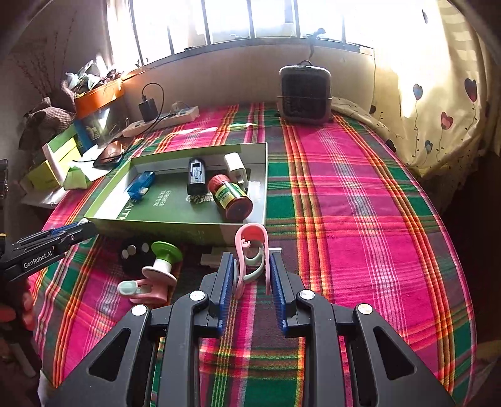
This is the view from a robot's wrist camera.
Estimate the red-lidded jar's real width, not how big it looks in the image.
roughly 1.1 inches
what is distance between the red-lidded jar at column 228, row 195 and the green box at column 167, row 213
roughly 3.6 inches
